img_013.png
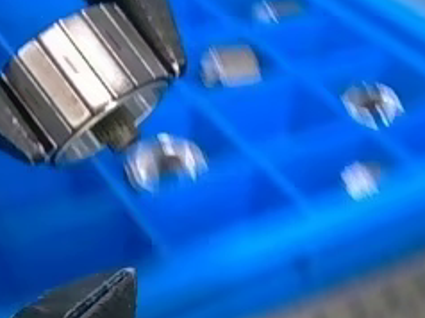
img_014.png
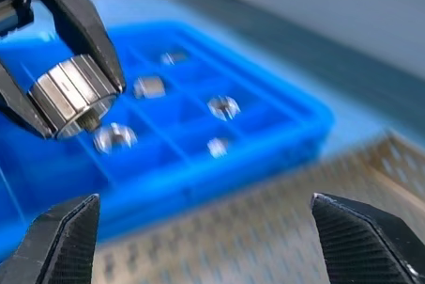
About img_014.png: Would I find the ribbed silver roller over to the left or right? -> Left.
